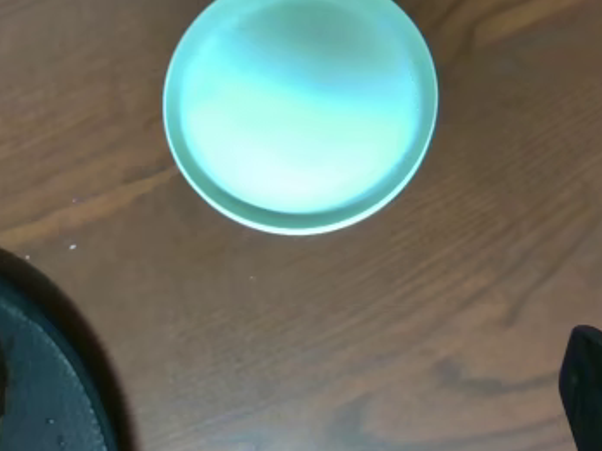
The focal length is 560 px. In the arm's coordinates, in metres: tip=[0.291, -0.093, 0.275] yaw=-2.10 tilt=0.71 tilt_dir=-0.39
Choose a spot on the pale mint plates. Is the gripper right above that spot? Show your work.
Pale mint plates: pixel (301, 101)
Spot straight below the gripper: (328, 339)
Gap right in the picture ≈ -0.015 m
Gap up in the picture ≈ 0.163 m
Picture right, in the arm's axes = (cos(yaw), sin(yaw)) = (cos(-2.10), sin(-2.10)) = (-0.505, -0.863)
Picture up, in the arm's axes = (-sin(yaw), cos(yaw)) = (0.863, -0.505)
Move = gap right × picture right + gap up × picture up = -0.015 × (-0.505, -0.863) + 0.163 × (0.863, -0.505) = (0.148, -0.069) m
New position = tip + move = (0.291, -0.093) + (0.148, -0.069) = (0.439, -0.162) m
Length of the move = √(0.148² + (-0.069)²) = 0.163 m
Lined up (within 0.02 m)? 0.163 ≥ 0.02, so no
